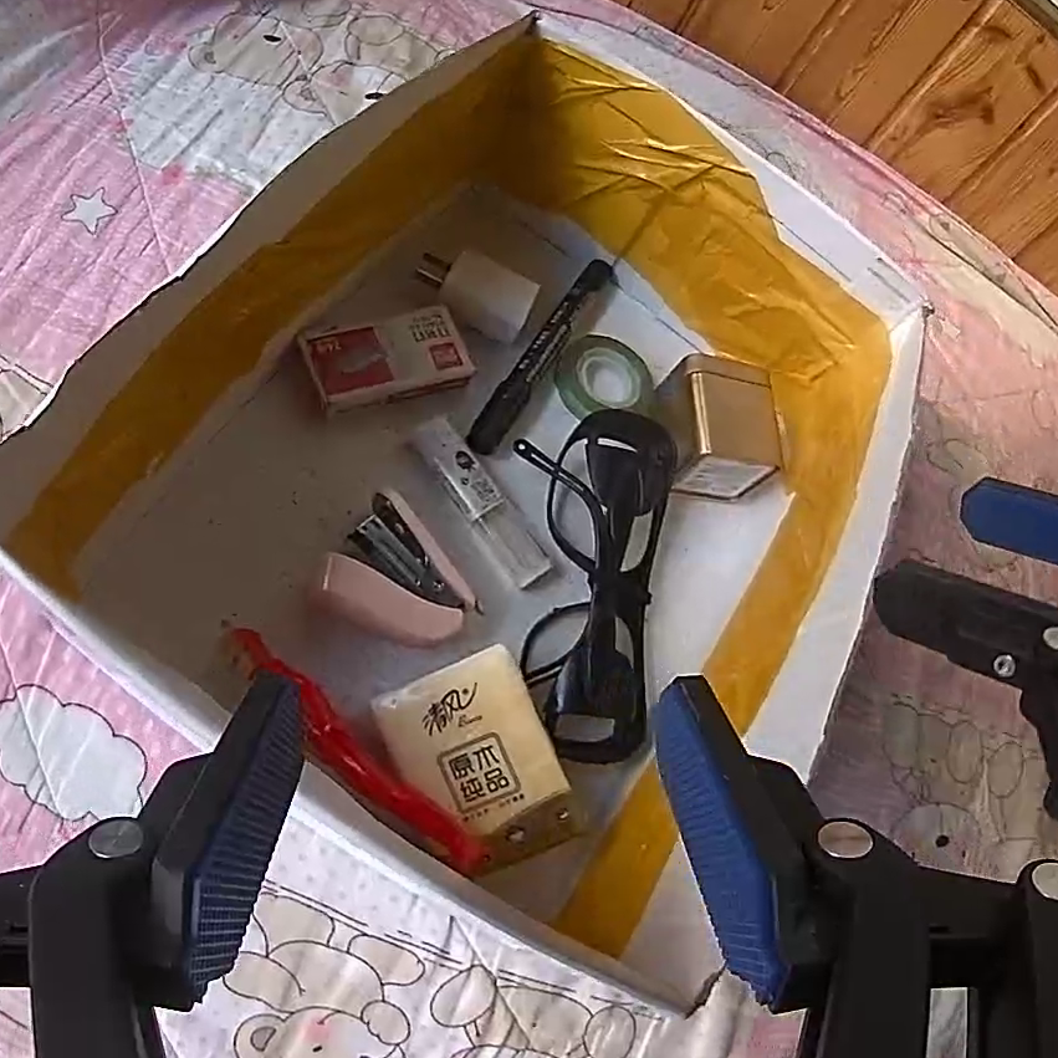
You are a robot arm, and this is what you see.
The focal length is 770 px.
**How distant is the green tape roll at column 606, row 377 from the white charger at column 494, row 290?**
Approx. 7.0 centimetres

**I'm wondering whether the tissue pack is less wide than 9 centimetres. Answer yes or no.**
Yes

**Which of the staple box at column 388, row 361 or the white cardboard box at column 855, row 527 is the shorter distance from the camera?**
The white cardboard box

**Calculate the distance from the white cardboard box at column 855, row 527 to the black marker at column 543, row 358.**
Approx. 16.3 centimetres

